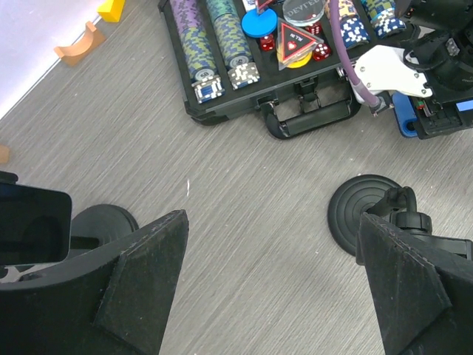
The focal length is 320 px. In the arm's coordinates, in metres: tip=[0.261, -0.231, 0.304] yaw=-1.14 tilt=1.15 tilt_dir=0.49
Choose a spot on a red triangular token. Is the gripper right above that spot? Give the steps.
Red triangular token: at (296, 38)
Spot straight below the gripper: (299, 251)
Error right in the picture: about 0.003 m
Error up in the picture: about 0.280 m
Picture right, in the arm's axes = (cos(yaw), sin(yaw)) = (cos(-1.14), sin(-1.14)) = (0.418, -0.909)
Picture up, in the arm's axes = (-sin(yaw), cos(yaw)) = (0.909, 0.418)
Move = error right * picture right + error up * picture up = 0.003 * (0.418, -0.909) + 0.280 * (0.909, 0.418) = (0.256, 0.114) m
Target = tip + move = (0.261, -0.231) + (0.256, 0.114) = (0.517, -0.117) m
Distance to move = sqrt(0.256^2 + 0.114^2) = 0.280 m
Lined up (within 0.02 m)? 0.280 >= 0.02, so no
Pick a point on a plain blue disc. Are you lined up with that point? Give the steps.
Plain blue disc: at (259, 25)
Spot straight below the gripper: (299, 251)
Error right in the picture: about -0.047 m
Error up in the picture: about 0.301 m
Picture right, in the arm's axes = (cos(yaw), sin(yaw)) = (cos(-1.14), sin(-1.14)) = (0.418, -0.909)
Picture up, in the arm's axes = (-sin(yaw), cos(yaw)) = (0.909, 0.418)
Move = error right * picture right + error up * picture up = -0.047 * (0.418, -0.909) + 0.301 * (0.909, 0.418) = (0.254, 0.169) m
Target = tip + move = (0.261, -0.231) + (0.254, 0.169) = (0.515, -0.062) m
Distance to move = sqrt(0.254^2 + 0.169^2) = 0.305 m
Lined up (within 0.02 m)? 0.305 >= 0.02, so no
